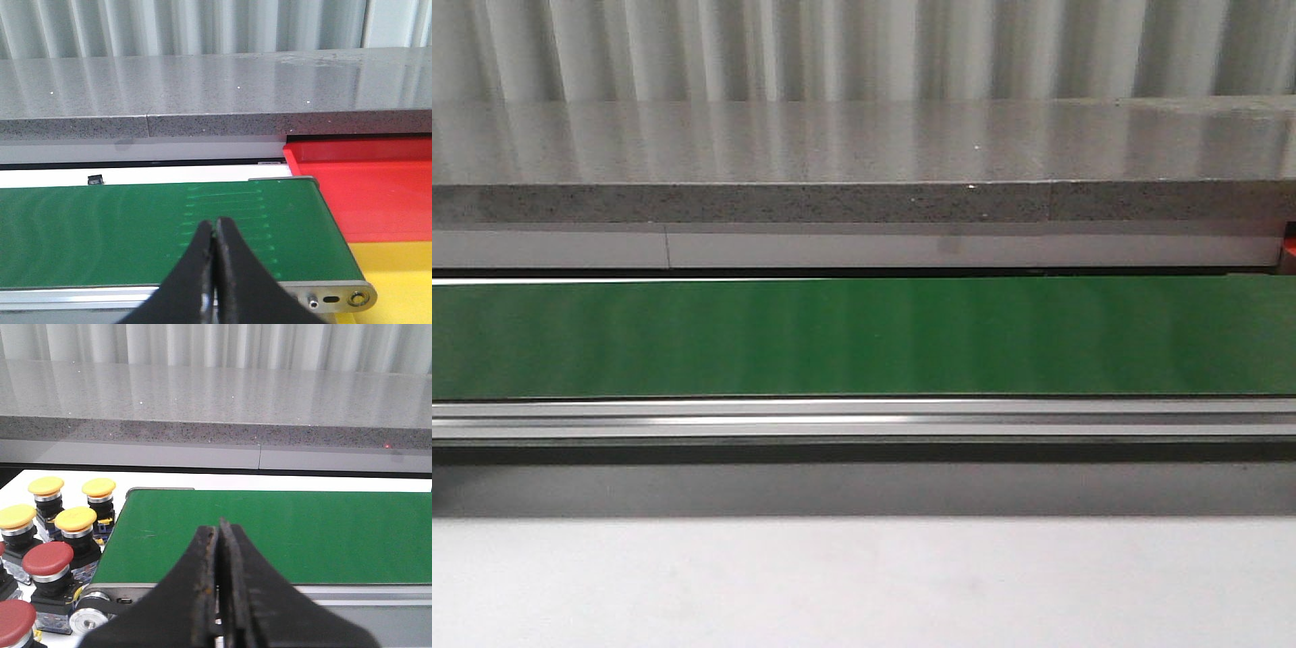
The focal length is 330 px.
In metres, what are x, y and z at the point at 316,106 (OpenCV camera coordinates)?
(0.164, -0.076, 0.532)

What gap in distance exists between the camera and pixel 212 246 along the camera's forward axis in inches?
3.65

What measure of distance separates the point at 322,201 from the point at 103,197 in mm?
230

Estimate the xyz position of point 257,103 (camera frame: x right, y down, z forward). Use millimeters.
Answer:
(73, -85, 560)

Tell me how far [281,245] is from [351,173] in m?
0.287

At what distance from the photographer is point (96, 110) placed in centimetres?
55.4

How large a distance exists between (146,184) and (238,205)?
0.111 metres

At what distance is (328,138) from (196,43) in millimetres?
693

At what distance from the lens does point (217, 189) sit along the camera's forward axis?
0.366 meters

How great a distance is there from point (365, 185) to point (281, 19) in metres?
0.741

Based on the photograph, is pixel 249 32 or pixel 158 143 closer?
pixel 158 143

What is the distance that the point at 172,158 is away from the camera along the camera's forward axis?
0.576 m

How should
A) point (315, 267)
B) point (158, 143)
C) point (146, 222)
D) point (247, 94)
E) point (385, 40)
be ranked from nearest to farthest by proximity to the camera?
point (315, 267) < point (146, 222) < point (158, 143) < point (247, 94) < point (385, 40)

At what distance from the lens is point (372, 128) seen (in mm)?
514

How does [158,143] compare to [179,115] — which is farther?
[158,143]

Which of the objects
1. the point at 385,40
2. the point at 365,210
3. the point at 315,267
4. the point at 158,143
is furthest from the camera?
the point at 385,40

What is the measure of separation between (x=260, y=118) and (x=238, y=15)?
65.9cm

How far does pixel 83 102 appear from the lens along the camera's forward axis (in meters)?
0.603

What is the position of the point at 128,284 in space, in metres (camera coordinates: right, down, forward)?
(-0.065, 0.098, 0.252)

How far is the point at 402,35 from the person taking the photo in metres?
1.032

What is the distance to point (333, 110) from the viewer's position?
0.511 metres

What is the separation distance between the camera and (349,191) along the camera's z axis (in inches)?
18.57

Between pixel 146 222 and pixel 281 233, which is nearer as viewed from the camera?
pixel 281 233
